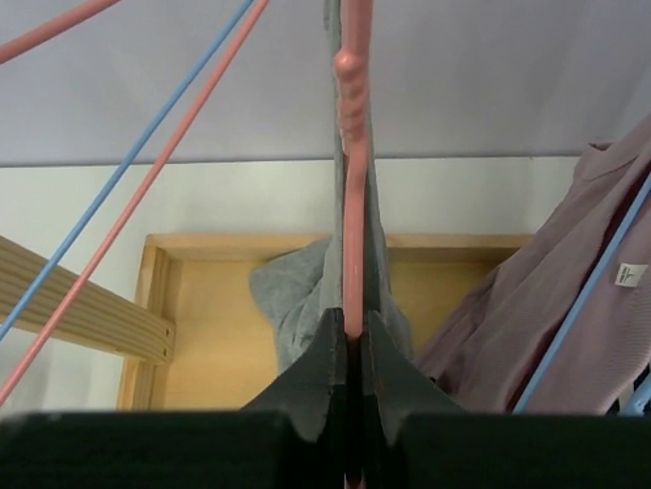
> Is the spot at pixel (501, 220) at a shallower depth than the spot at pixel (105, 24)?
no
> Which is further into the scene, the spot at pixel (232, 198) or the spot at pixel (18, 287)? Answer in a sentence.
Between the spot at pixel (232, 198) and the spot at pixel (18, 287), the one lying at greater depth is the spot at pixel (232, 198).
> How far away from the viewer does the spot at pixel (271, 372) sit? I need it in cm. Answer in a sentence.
The distance between the lens and the spot at pixel (271, 372) is 56.7 cm.
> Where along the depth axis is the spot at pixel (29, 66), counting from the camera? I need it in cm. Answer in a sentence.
By my estimate, the spot at pixel (29, 66) is 51.8 cm from the camera.
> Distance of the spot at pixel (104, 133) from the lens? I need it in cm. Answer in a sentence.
The distance between the camera and the spot at pixel (104, 133) comes out to 62.6 cm.
